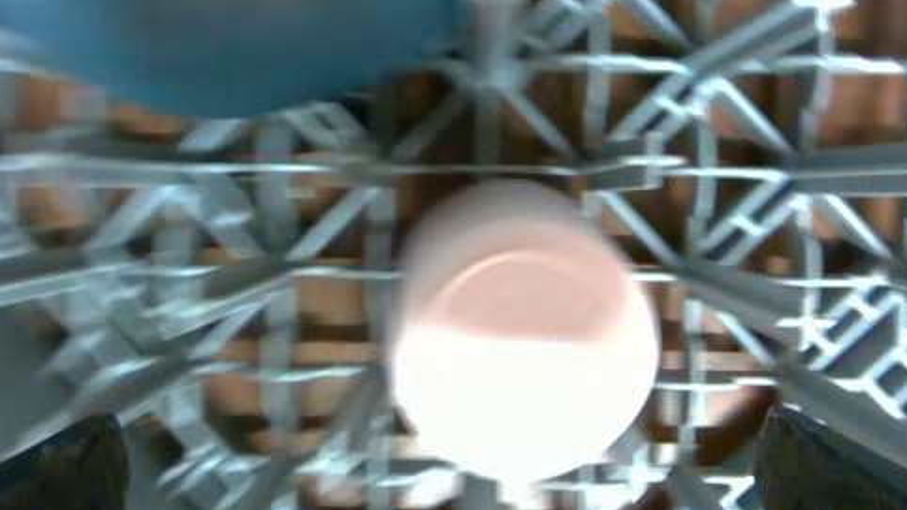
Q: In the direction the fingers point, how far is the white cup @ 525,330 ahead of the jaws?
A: 4.4 centimeters or so.
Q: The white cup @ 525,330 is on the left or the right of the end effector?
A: Going by the photo, right.
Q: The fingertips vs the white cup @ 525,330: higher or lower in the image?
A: In the image, the fingertips appear lower than the white cup @ 525,330.
